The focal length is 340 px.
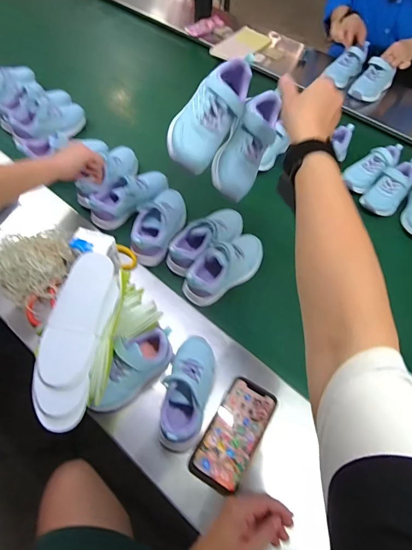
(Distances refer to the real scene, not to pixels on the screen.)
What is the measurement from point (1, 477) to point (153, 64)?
153.1 centimetres

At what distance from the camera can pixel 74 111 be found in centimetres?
91.0

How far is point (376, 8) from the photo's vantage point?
1.089 meters

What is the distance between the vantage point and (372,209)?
0.790 meters

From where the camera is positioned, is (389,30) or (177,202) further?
(389,30)

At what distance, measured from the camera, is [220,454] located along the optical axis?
0.486m

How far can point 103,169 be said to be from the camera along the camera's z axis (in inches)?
29.53

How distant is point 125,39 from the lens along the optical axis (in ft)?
4.164

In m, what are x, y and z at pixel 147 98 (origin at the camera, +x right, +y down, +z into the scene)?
(-0.236, -0.712, 1.369)

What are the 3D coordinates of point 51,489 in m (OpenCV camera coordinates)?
(-0.265, 0.367, 0.583)

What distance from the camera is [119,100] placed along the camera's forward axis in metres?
1.363

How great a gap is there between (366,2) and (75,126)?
1020 mm

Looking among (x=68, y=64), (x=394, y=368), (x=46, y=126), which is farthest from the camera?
(x=68, y=64)

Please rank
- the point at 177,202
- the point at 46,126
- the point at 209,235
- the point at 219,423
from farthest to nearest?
the point at 46,126
the point at 177,202
the point at 209,235
the point at 219,423

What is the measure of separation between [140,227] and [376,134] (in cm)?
64.7

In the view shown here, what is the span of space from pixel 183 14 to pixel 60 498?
2046 mm

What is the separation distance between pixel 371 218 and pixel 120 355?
0.649 metres

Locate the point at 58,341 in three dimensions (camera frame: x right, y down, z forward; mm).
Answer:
(-184, 83, 424)

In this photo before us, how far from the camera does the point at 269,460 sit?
654 millimetres

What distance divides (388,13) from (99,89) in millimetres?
1028

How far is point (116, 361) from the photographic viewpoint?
0.502 meters

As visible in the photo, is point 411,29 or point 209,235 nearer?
point 209,235

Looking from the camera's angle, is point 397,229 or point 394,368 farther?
point 397,229
